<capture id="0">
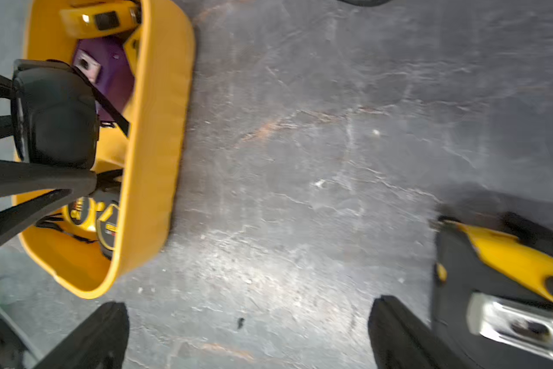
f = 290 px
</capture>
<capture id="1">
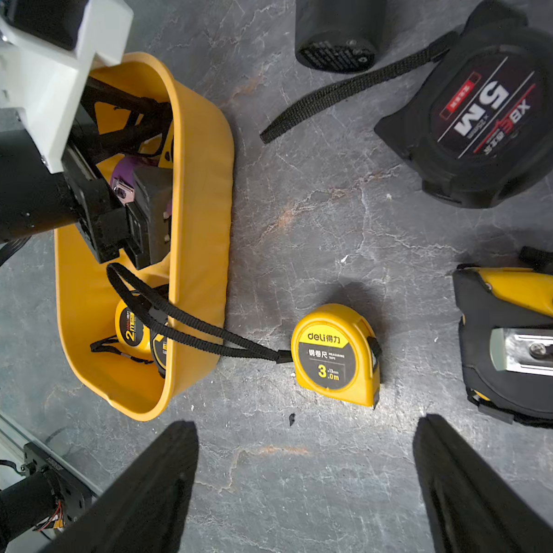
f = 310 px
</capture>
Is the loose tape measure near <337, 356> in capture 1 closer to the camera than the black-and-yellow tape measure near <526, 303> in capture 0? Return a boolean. False
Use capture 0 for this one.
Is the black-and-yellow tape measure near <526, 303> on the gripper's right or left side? Right.
